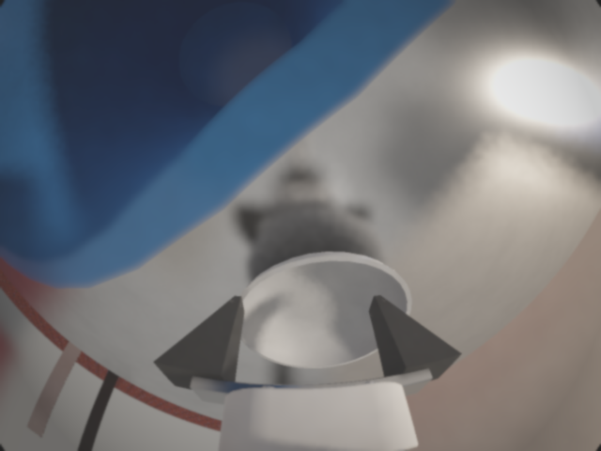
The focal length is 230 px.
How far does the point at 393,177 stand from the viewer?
11.5cm

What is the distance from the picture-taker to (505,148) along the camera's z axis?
104 mm

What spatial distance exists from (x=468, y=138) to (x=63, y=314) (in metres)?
0.474

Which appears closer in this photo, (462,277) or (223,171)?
(223,171)

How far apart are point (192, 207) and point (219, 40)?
4.36 inches

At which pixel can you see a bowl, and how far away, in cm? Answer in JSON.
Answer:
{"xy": [318, 309], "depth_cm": 15.4}

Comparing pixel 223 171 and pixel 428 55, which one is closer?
pixel 223 171

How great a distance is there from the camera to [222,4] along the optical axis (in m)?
0.066

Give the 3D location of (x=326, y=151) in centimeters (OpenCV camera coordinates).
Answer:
(1.3, -3.6, 10.8)

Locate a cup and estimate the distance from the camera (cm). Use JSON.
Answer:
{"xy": [157, 102], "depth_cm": 6.3}

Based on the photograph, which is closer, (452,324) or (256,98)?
(256,98)

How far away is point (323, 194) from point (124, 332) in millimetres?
255

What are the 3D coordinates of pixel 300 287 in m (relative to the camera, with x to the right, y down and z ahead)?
(0.000, 0.040, 0.144)

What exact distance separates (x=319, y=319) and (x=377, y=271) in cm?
6.2

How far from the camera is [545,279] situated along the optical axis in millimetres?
175

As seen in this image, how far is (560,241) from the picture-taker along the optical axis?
5.77 inches

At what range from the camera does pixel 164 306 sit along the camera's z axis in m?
0.159

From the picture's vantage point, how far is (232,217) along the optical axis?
0.405 feet

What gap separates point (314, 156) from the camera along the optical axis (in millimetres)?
109
